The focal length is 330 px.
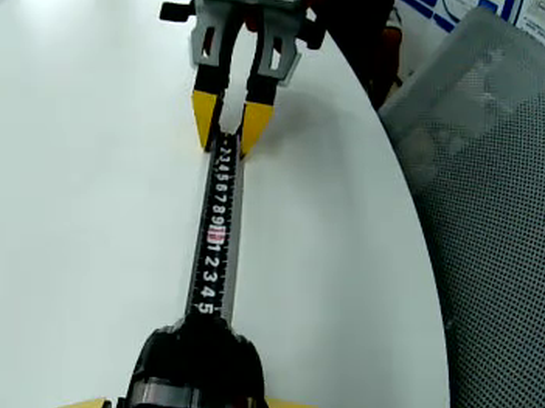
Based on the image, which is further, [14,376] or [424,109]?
[424,109]

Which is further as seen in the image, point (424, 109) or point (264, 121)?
point (424, 109)

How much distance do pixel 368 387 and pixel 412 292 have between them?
79 millimetres

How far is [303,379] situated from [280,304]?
0.155 ft

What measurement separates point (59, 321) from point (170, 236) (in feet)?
0.292

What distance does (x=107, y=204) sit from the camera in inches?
8.32

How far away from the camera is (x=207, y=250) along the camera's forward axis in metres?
0.198

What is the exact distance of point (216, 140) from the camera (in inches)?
10.32

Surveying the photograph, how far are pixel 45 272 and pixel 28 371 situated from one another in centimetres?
6.6

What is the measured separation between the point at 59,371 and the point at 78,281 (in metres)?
0.057

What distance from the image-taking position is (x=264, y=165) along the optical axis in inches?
10.56

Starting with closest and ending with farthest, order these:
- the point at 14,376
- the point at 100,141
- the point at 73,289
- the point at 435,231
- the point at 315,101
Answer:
1. the point at 14,376
2. the point at 73,289
3. the point at 100,141
4. the point at 435,231
5. the point at 315,101

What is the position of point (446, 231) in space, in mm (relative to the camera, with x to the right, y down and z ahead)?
(169, 21, 285)

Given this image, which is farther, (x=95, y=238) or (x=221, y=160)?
(x=221, y=160)

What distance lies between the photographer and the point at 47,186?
0.688 feet

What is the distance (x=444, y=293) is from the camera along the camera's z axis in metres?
0.255

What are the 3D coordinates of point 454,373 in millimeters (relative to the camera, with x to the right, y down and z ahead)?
(151, 122, 206)

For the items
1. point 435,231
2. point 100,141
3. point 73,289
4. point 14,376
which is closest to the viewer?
point 14,376

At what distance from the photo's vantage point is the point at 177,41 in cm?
41.7

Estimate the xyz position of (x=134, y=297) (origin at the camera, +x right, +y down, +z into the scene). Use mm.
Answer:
(-79, 54, 173)

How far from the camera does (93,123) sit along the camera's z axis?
0.267m

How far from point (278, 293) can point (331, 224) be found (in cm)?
7.3

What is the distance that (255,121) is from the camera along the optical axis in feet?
0.815
